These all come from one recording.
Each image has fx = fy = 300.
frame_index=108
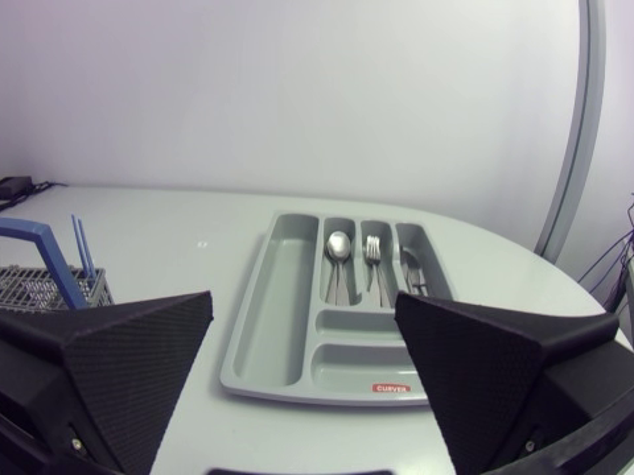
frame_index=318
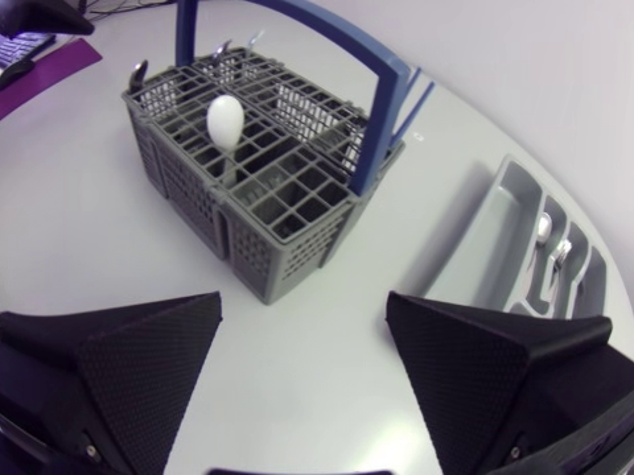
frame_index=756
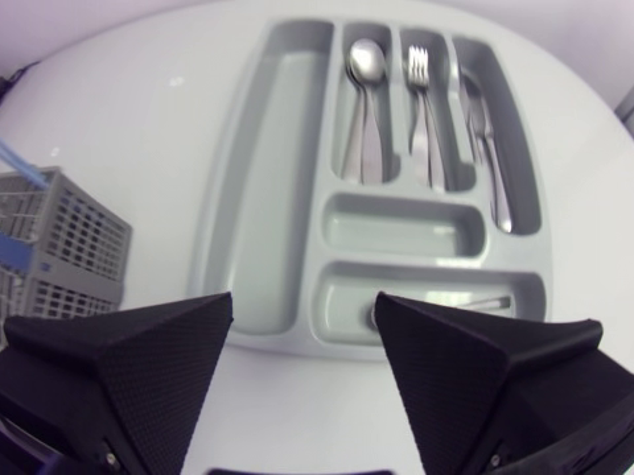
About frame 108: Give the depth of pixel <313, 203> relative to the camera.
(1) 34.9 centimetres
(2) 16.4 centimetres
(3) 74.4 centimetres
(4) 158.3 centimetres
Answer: 3
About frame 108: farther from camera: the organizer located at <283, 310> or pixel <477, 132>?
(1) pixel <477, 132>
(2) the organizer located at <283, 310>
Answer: 1
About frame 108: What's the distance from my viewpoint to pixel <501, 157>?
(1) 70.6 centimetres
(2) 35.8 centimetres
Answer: 1
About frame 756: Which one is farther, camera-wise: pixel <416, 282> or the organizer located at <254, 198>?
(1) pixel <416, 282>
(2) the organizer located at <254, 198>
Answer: 2
